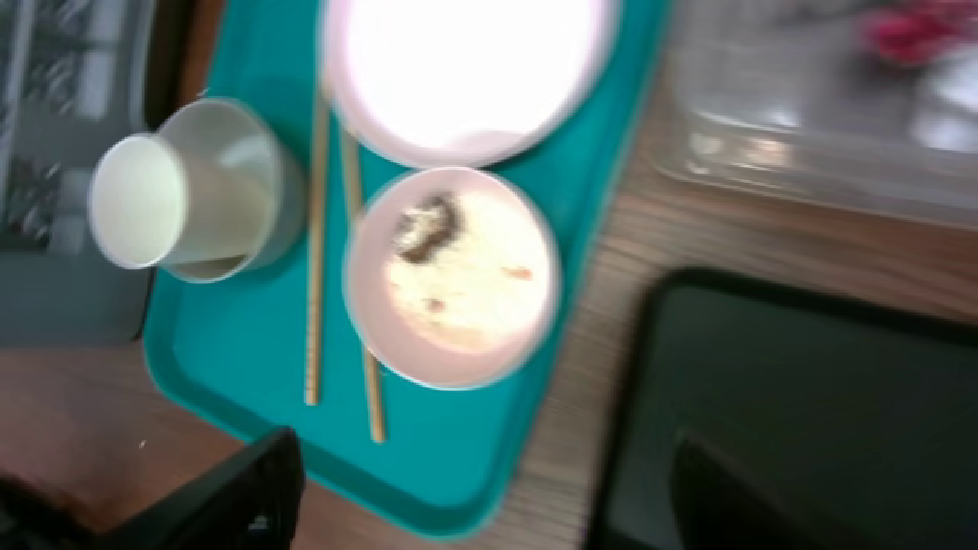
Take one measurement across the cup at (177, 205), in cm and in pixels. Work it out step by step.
Real span ~ 6.5 cm
Opposite edges: (177, 148), (177, 263)
Span in the image = 263 - 148 = 115 px
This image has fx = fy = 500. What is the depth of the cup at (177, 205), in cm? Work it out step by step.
Depth = focal length * real span / span in the image = 500 * 6.5 / 115 = 28.3 cm
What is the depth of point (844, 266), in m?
0.251
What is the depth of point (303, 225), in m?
0.347
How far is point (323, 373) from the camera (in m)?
0.345
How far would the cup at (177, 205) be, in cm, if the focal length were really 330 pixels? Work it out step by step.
Depth = focal length * real span / span in the image = 330 * 6.5 / 115 = 18.7 cm
